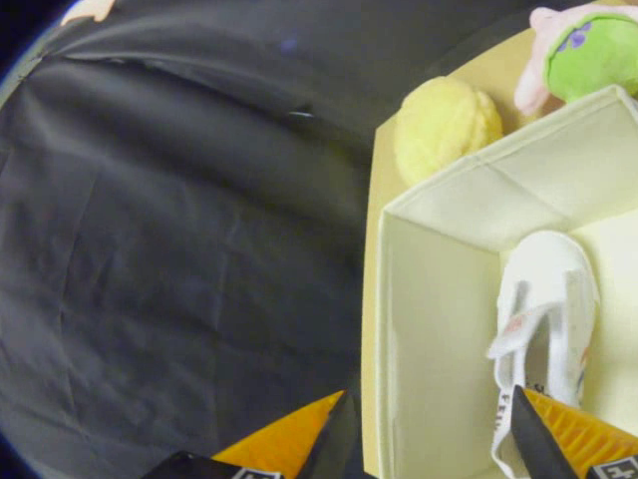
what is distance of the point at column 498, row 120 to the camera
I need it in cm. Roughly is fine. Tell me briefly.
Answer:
Estimated at 33 cm.
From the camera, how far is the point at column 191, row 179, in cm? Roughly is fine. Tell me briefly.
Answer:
69 cm or so.
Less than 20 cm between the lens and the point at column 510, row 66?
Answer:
No
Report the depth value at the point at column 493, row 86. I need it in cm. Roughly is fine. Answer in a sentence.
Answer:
That's 38 cm.
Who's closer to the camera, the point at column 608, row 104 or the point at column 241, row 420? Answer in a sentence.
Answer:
The point at column 608, row 104 is nearer.
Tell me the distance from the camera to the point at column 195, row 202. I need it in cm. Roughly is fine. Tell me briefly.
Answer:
68 cm.
